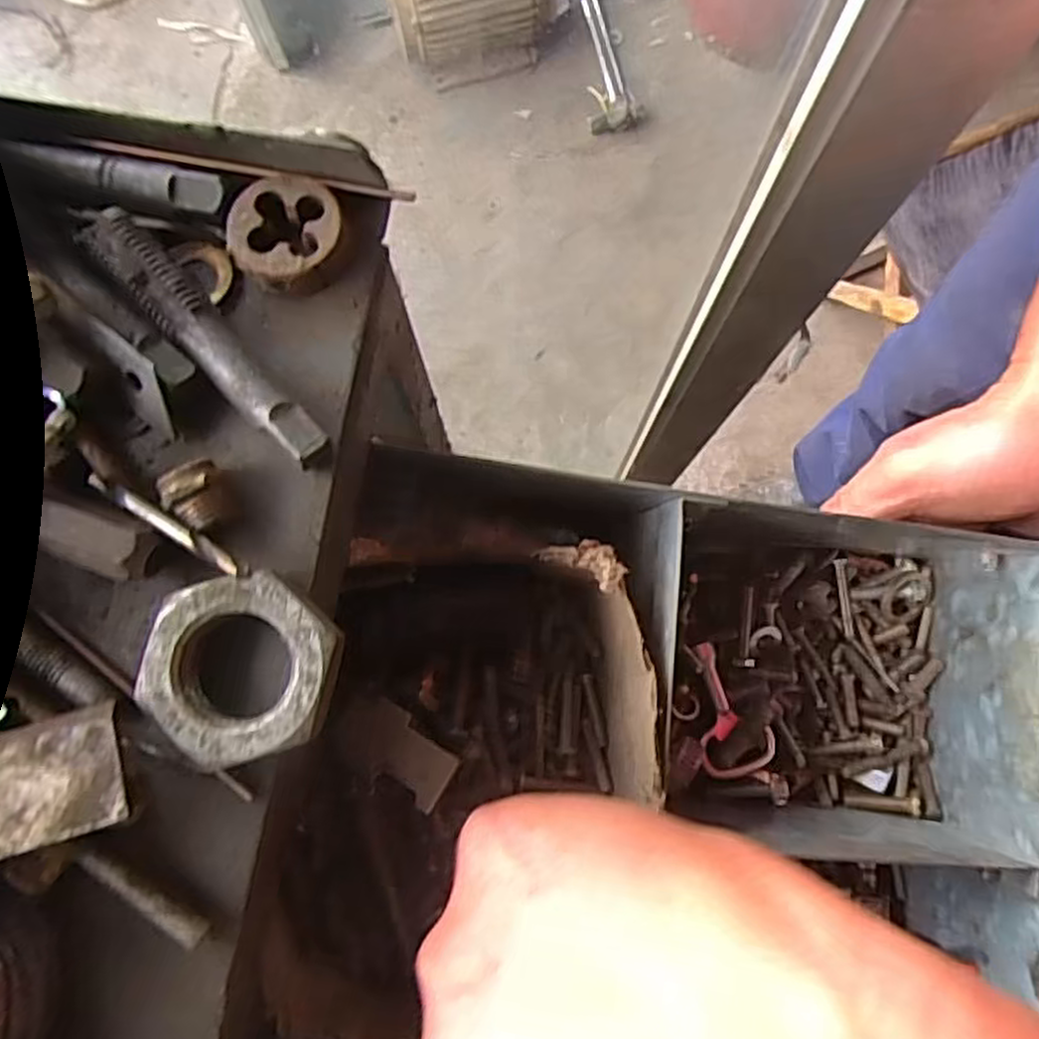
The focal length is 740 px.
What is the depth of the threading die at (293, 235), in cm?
19.2
